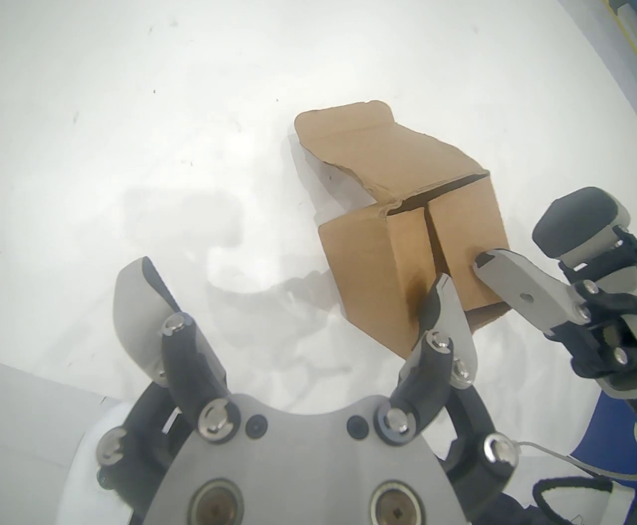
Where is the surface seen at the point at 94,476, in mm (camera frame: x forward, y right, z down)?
(145, -148, 147)

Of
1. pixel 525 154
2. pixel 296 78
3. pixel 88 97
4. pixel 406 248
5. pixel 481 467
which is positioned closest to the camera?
pixel 481 467

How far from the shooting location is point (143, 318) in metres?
0.082

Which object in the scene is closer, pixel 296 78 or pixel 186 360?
pixel 186 360

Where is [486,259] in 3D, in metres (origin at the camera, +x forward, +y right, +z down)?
(0.124, 0.095, -0.002)

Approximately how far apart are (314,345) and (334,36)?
0.839ft

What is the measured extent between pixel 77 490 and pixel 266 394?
14.5 centimetres

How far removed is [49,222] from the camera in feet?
0.450

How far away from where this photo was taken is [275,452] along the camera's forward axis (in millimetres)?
54

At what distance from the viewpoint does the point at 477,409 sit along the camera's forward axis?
7.5 centimetres

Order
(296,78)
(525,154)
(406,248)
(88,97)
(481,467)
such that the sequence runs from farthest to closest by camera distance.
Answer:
1. (525,154)
2. (296,78)
3. (88,97)
4. (406,248)
5. (481,467)

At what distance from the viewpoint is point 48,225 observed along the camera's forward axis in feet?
0.449

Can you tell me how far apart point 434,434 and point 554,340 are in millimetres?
181

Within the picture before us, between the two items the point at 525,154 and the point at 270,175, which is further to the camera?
the point at 525,154

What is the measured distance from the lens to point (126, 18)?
144 mm

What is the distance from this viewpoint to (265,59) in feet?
0.566

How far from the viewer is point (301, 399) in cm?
18.8

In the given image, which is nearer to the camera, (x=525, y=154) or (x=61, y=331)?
(x=61, y=331)

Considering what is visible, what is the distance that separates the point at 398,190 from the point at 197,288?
140 millimetres

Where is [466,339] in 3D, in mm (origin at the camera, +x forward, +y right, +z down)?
(90, 61, 30)

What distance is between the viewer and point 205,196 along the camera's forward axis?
163 millimetres

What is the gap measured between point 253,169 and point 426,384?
6.44 inches

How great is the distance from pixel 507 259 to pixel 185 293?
0.627ft
